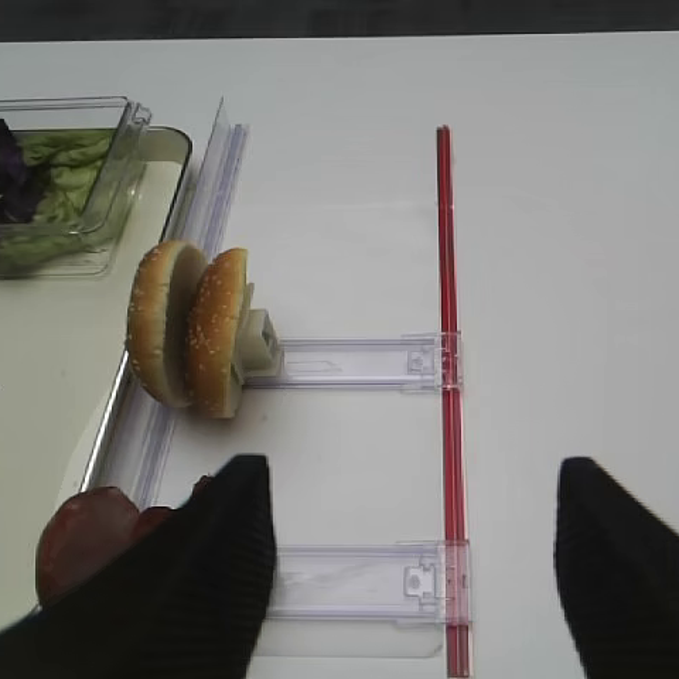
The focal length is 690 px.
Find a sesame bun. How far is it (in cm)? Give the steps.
Pixel: (171, 269)
Edge pixels: (154, 398), (172, 241)
Apparent span = sqrt((172 - 154)**2 + (398 - 241)**2) = 158 px
Actual span ~ 8.0 cm
Distance from the camera = focal length * actual span / apparent span = 690 * 8.0 / 158 = 34.9 cm
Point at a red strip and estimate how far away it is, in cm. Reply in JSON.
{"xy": [454, 481], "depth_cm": 36.8}
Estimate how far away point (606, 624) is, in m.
0.07
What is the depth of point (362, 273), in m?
0.46
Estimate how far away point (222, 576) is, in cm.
8.0
